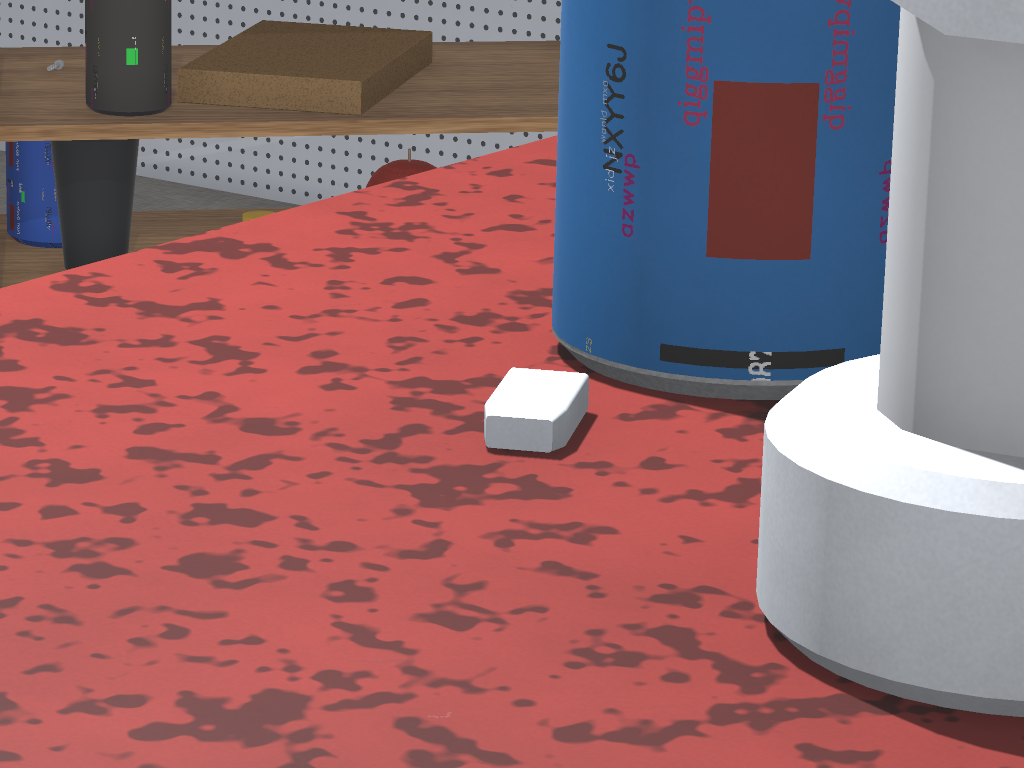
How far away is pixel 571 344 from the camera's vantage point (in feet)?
2.139

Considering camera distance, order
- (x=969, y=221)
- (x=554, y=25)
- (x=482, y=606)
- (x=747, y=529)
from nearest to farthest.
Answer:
(x=969, y=221) → (x=482, y=606) → (x=747, y=529) → (x=554, y=25)

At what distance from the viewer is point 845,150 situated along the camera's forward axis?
2.044ft

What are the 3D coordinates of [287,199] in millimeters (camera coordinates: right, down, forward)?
(-282, -232, 4267)

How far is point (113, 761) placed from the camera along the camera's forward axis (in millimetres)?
462

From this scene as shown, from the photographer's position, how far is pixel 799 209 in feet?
2.046

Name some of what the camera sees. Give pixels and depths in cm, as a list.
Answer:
- plug (535, 409): 60.2 cm

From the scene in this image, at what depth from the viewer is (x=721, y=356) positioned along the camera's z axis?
63.1 cm

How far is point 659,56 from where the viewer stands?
0.621m

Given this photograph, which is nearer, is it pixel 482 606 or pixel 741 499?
pixel 482 606

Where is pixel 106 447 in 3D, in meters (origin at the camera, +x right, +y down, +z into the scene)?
(-0.072, 0.011, 0.599)

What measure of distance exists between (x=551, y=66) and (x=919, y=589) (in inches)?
93.58

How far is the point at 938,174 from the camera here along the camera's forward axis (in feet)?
1.597

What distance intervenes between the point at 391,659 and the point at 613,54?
16.5cm

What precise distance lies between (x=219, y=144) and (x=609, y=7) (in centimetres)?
370.9

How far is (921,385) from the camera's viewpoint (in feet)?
1.628

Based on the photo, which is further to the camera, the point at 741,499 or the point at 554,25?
the point at 554,25

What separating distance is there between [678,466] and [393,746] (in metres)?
0.139
